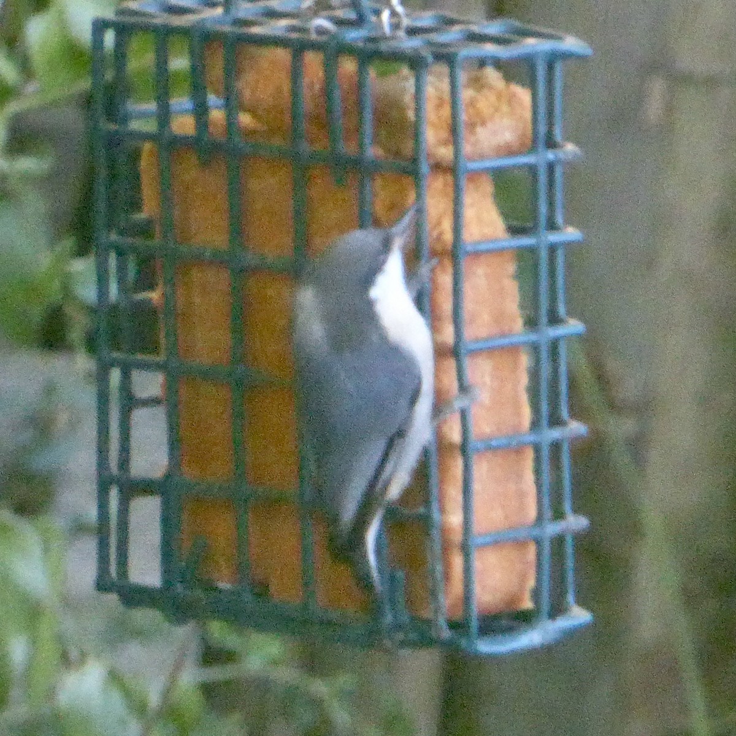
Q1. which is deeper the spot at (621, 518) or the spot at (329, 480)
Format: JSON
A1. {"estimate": "spot at (621, 518)"}

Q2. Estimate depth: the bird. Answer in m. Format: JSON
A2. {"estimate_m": 0.553}

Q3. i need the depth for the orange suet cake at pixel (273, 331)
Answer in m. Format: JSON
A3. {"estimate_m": 0.585}

